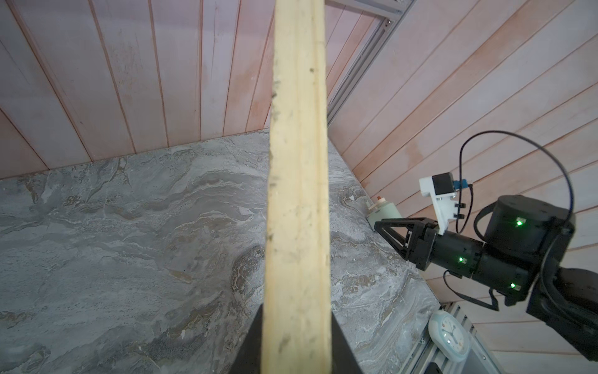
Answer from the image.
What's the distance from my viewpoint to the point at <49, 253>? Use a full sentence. The distance from the camera to the point at <49, 253> comes out to 13.6 inches.
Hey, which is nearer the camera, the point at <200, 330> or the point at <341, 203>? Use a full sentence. The point at <200, 330> and the point at <341, 203> differ in depth, and the closer of them is the point at <200, 330>.
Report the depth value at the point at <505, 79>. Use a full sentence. Along the camera's viewing axis, the point at <505, 79> is 18.0 inches out.
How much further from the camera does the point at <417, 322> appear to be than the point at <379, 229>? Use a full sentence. The depth gap between the point at <379, 229> and the farther point at <417, 322> is 6.7 inches.
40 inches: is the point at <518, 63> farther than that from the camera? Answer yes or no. No.
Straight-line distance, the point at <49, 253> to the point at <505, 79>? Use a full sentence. From the point at <49, 253> to the point at <505, 79> it is 36.8 inches.
